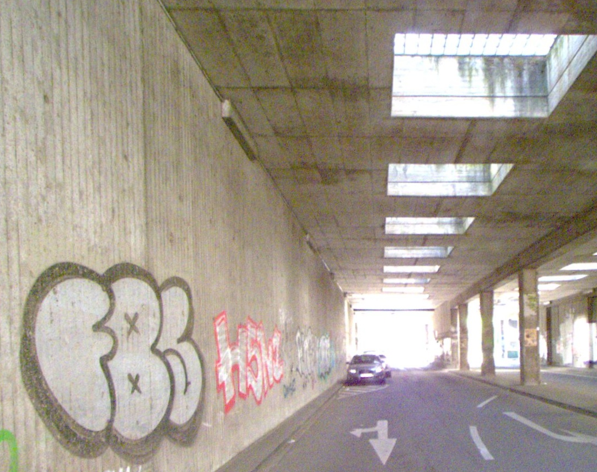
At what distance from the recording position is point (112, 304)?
4306mm

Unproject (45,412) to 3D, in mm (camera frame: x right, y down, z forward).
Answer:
(-1581, 1131, 3334)

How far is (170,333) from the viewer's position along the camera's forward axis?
17.4ft

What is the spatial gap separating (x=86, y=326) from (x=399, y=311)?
43.2 m

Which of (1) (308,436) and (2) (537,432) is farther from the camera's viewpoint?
(1) (308,436)

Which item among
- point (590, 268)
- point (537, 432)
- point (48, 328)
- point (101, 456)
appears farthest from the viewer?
point (590, 268)

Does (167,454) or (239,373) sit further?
(239,373)

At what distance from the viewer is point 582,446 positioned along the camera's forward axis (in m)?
6.85

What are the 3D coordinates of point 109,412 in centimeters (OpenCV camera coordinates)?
(-145, 138, 400)

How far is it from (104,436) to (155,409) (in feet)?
2.70

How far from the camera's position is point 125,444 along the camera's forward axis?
4.20 meters

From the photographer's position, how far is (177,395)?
526 cm

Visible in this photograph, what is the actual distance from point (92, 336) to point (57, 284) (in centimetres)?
51

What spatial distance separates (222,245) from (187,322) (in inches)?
67.2

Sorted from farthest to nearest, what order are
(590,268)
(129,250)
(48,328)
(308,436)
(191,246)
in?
(590,268), (308,436), (191,246), (129,250), (48,328)

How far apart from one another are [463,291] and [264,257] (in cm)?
2128

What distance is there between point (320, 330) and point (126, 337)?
13440 millimetres

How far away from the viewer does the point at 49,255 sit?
3.61m

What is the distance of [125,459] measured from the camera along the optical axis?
4.08m

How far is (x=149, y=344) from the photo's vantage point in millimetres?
4753

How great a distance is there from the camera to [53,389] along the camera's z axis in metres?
3.45

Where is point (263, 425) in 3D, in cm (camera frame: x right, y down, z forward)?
(-63, 336, 871)

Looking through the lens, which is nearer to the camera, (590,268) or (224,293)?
(224,293)
